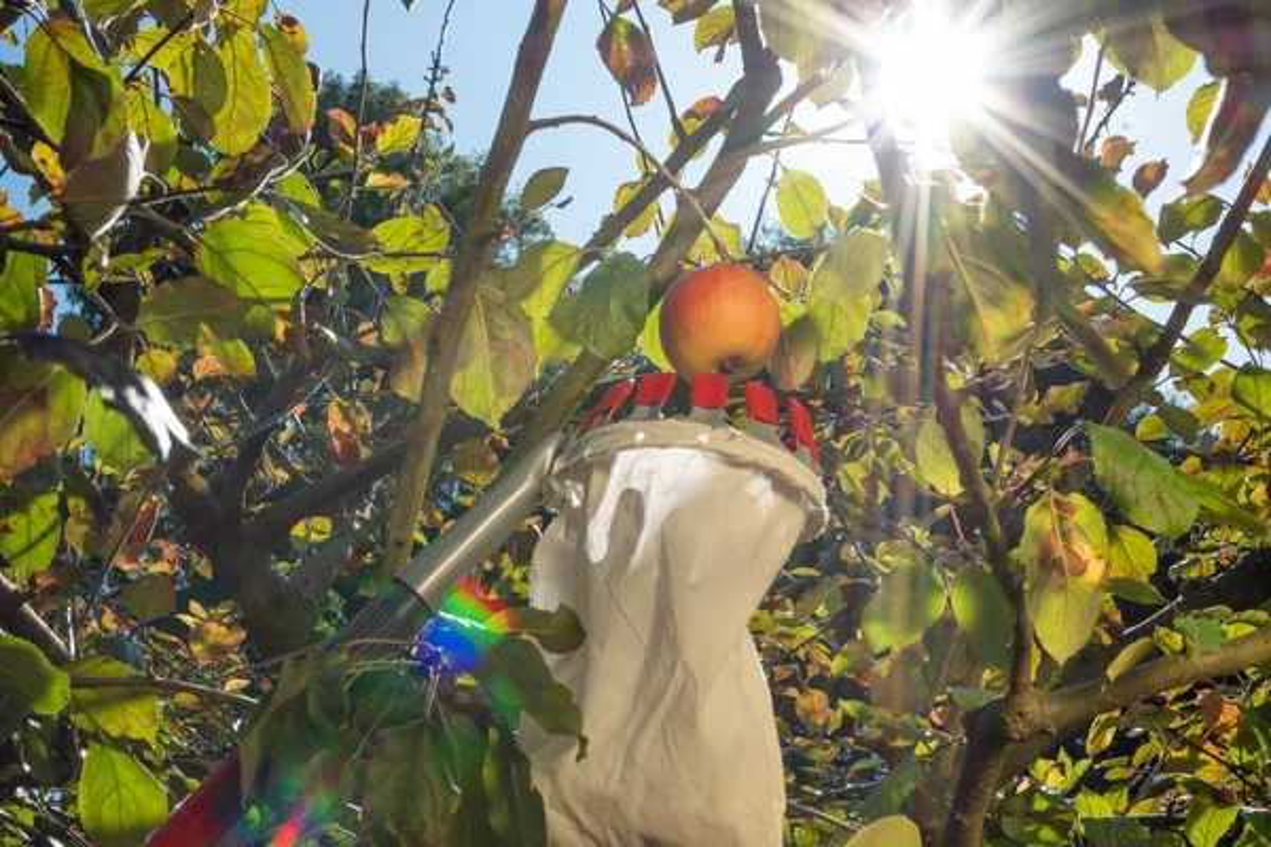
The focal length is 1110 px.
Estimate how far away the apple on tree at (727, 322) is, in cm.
84.0
